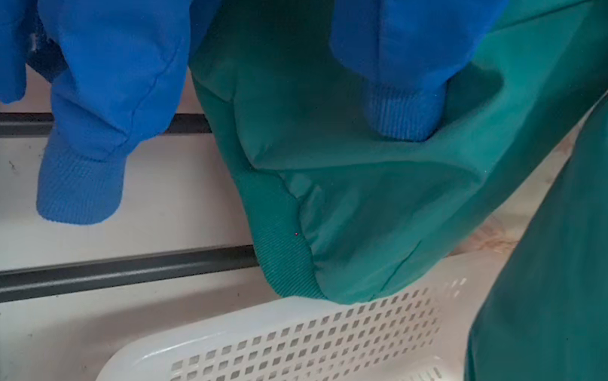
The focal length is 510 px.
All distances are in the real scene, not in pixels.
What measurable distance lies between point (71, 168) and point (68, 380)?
0.192 metres

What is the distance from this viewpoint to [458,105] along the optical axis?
194mm

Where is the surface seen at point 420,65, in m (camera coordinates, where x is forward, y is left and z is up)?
(0.160, -0.035, 0.036)

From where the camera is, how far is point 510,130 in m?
0.190

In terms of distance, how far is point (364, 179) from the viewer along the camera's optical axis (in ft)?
0.861

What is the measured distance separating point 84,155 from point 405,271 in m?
0.166

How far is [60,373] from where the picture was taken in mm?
341

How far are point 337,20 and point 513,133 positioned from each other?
0.254 feet

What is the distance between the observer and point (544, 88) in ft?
0.604

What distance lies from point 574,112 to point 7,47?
0.864ft

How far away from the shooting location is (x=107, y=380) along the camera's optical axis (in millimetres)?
253

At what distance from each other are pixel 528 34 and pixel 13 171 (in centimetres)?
41.6

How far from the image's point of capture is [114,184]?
0.229 meters

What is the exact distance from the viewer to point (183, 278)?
1.391 feet

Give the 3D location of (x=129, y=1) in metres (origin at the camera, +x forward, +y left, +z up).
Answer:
(0.167, 0.058, 0.058)

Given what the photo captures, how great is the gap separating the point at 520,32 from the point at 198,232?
342 millimetres

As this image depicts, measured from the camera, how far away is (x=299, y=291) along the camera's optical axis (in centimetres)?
31.3

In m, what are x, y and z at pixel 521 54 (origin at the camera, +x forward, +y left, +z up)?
(0.176, -0.072, 0.042)
